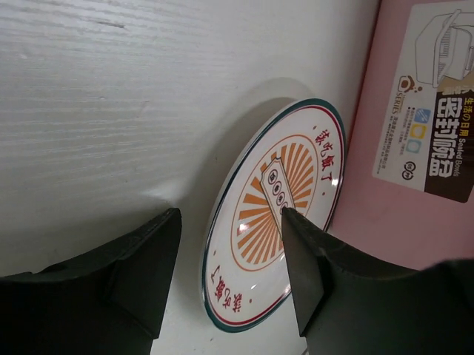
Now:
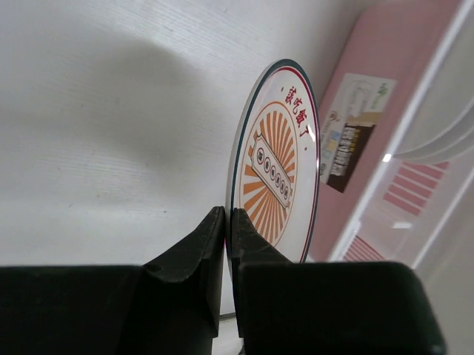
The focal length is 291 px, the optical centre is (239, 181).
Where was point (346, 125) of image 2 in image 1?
[440, 95]
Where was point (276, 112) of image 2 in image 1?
moved
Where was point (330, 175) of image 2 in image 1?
[429, 178]
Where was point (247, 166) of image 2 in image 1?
moved
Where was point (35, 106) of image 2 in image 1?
out of view
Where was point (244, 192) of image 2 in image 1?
moved
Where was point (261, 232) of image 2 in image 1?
moved
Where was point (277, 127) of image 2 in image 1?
moved
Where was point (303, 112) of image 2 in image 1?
moved
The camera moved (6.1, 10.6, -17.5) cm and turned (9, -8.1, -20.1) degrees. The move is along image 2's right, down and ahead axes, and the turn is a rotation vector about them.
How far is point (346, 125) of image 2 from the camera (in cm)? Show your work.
In image 1: (440, 95)
Lens distortion: small
Corrected for the turn = (440, 95) rotated by (-9, 8.1, 20.1) degrees = (515, 223)
Disparity in x = 515 − 346 = 169 px
Pixels from centre = 515 − 239 = 276 px
Depth = (focal length × move right − pixels from centre × move ahead) ÷ disparity = (291 × 6.1 − 276 × (-17.5)) ÷ 169 = (1775.1 − (-4830)) ÷ 169 = 6605.1 ÷ 169 = 39.1 cm
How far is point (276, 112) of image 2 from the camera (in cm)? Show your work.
In image 1: it moved, so can't triangulate
Depth ≈ 18.3 cm
